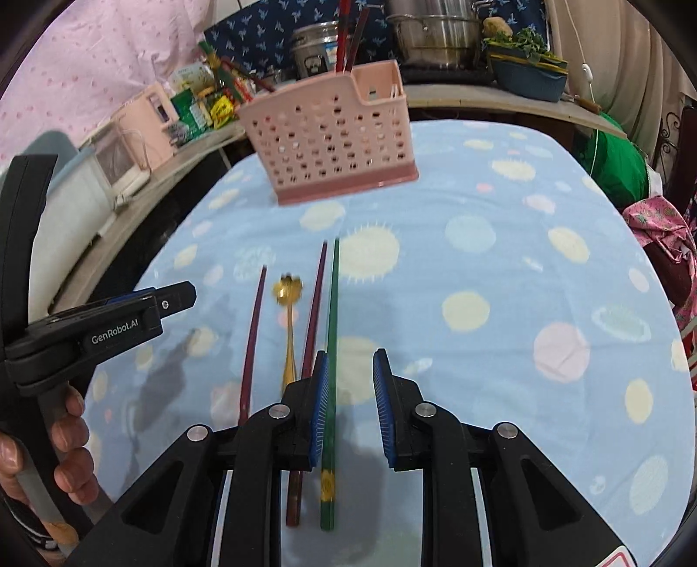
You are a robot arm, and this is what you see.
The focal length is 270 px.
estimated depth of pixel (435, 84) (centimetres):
55.9
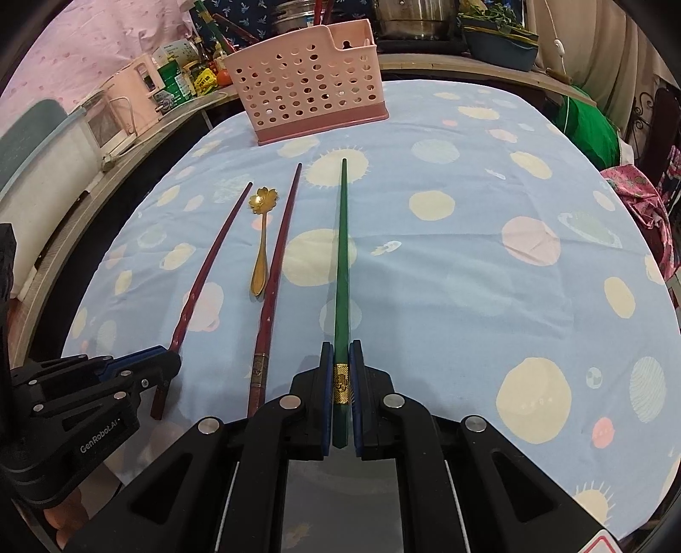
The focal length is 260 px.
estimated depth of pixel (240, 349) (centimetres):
15.0
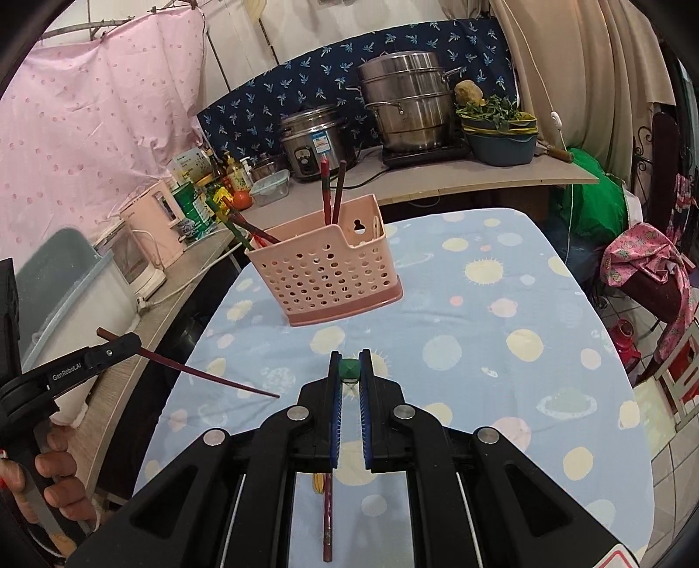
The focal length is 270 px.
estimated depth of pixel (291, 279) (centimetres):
36.6
